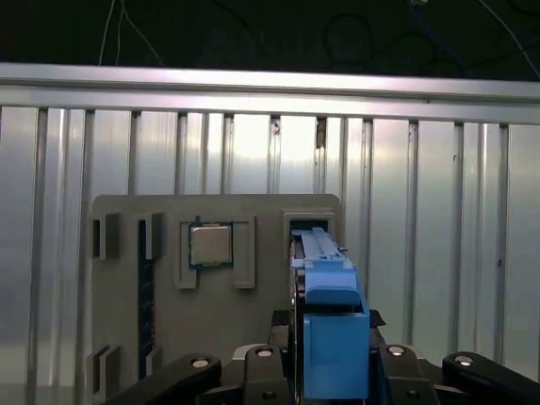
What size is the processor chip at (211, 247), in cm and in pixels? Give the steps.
True span ~ 3.4 cm
Edge pixels: (211, 224), (211, 266)
Apparent span = 266 - 224 = 42 px
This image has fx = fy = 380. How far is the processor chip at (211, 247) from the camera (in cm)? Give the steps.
Distance = focal length * true span / apparent span = 380 * 3.4 / 42 = 30.8 cm
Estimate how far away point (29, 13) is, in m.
1.17
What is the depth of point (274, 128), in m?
0.33
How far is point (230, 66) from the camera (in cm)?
117.3
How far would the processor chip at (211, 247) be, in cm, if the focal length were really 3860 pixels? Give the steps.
Distance = focal length * true span / apparent span = 3860 * 3.4 / 42 = 312.5 cm
